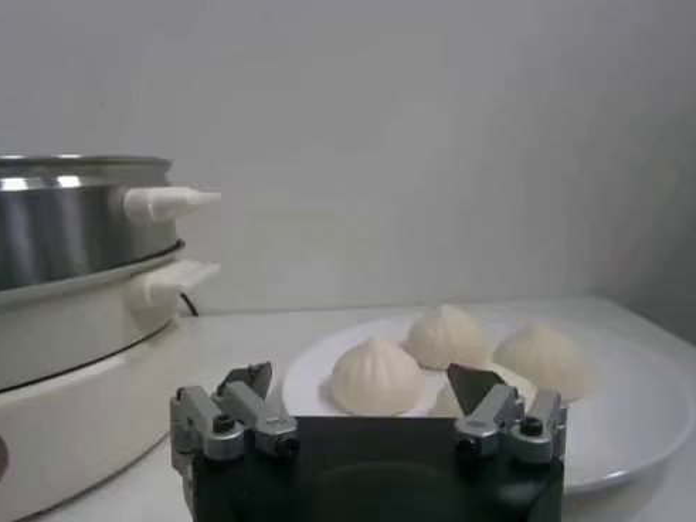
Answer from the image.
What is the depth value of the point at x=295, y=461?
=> around 14.2 cm
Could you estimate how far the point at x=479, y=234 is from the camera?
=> around 69.0 cm
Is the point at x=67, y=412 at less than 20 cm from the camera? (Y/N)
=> N
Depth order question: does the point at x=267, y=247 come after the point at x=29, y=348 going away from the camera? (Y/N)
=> Y
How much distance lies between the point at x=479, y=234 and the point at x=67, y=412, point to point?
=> around 56.5 cm
